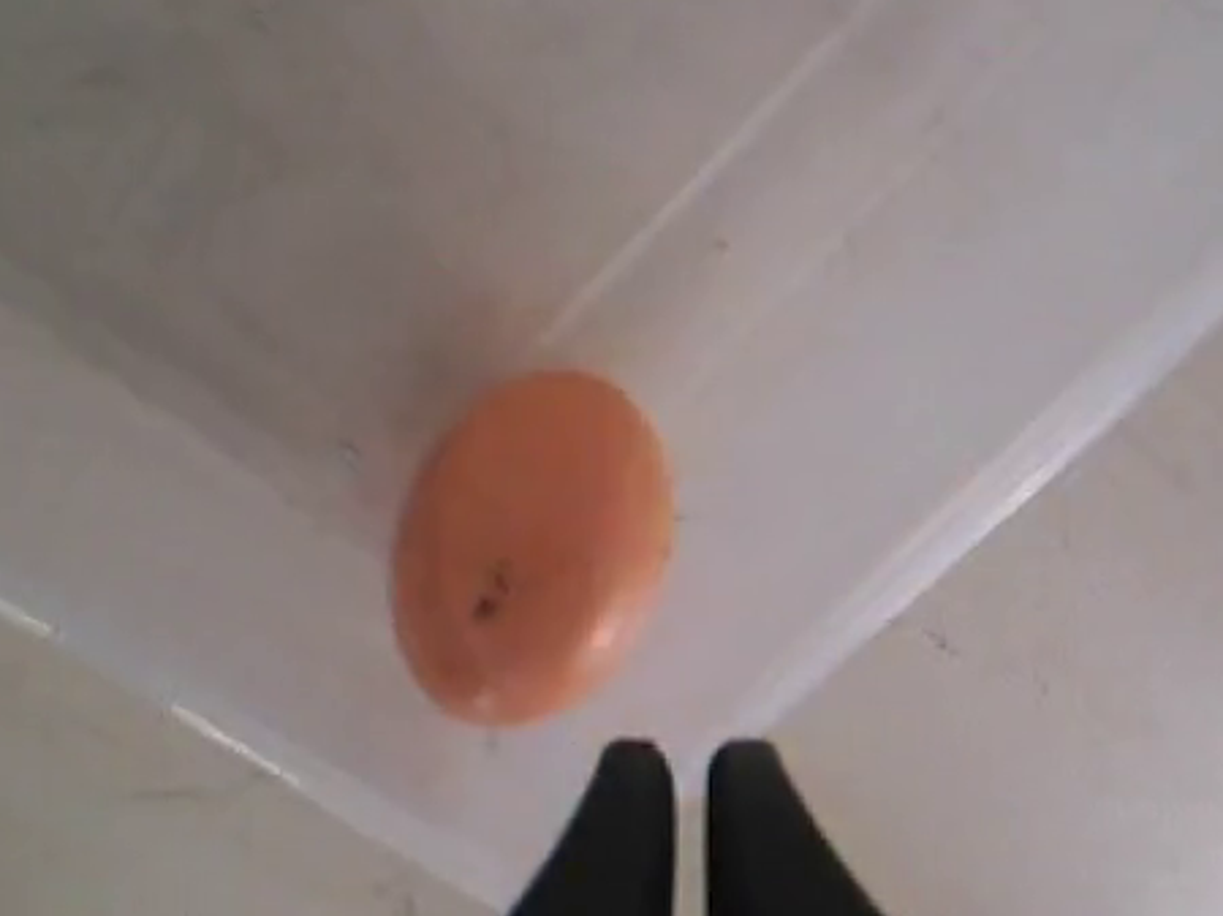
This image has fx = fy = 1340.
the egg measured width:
1.6 inches
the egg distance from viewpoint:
7.7 inches
